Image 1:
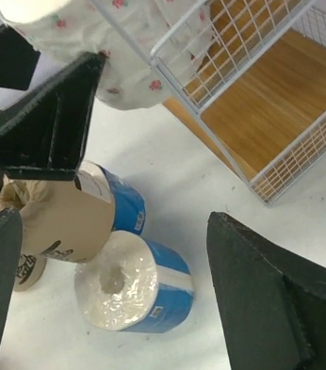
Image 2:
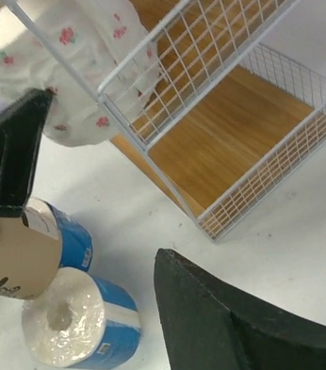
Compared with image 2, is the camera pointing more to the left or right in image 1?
left
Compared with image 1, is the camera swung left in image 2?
no
